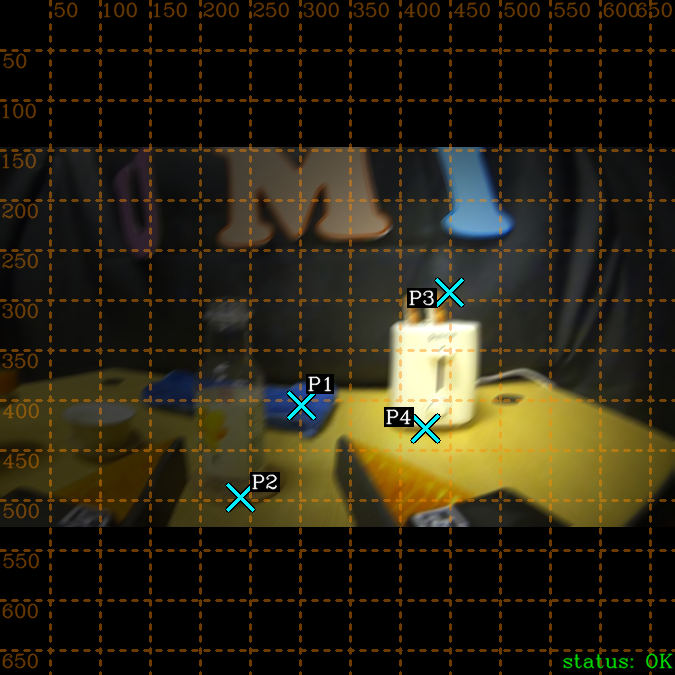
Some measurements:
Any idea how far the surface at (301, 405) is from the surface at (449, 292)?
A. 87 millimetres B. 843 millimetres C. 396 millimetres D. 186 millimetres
C.
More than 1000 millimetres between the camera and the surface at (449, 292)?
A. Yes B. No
B.
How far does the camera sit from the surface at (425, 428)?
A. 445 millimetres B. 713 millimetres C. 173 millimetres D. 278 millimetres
A.
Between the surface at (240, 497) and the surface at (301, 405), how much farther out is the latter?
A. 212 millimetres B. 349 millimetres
A.
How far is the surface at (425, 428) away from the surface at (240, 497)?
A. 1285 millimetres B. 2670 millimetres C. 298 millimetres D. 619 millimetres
C.
